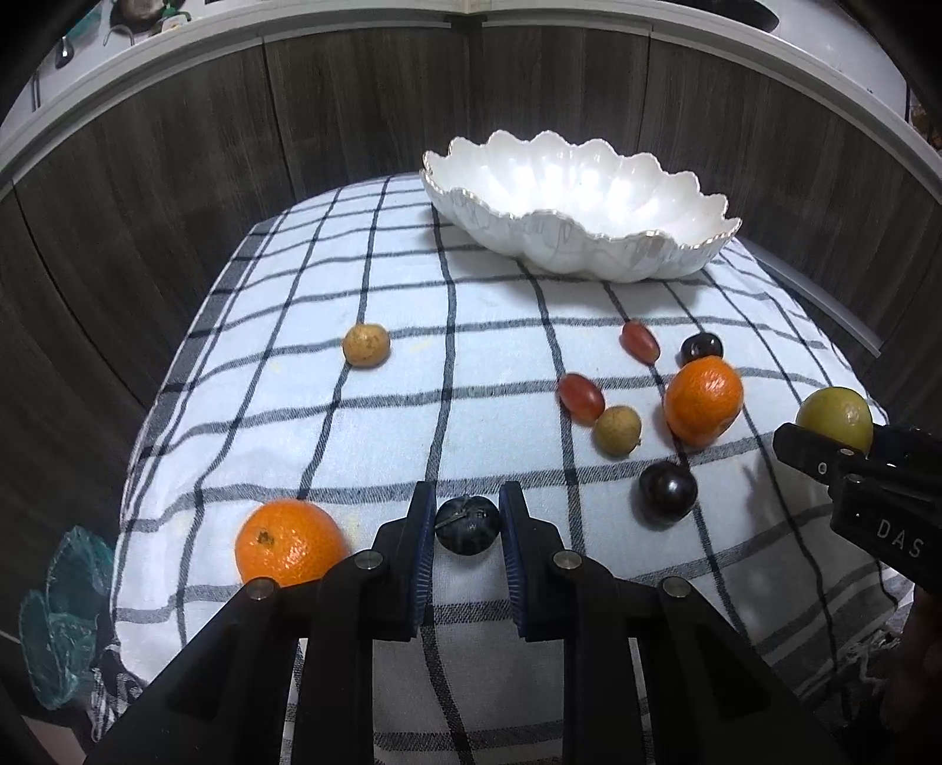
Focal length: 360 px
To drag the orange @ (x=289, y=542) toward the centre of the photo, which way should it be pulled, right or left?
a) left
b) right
b

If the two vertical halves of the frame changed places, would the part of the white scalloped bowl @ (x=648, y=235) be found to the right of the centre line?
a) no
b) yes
a

